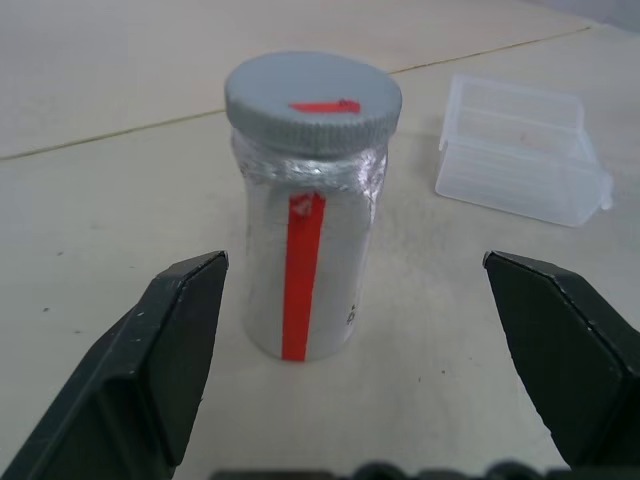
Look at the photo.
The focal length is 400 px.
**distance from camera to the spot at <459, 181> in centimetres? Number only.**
24.9

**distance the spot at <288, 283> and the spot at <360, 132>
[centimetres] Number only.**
5.5

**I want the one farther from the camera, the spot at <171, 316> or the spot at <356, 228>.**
spot at <356, 228>

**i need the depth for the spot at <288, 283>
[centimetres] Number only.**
13.0

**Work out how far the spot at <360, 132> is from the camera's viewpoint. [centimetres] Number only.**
10.0

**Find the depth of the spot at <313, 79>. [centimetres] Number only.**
11.3

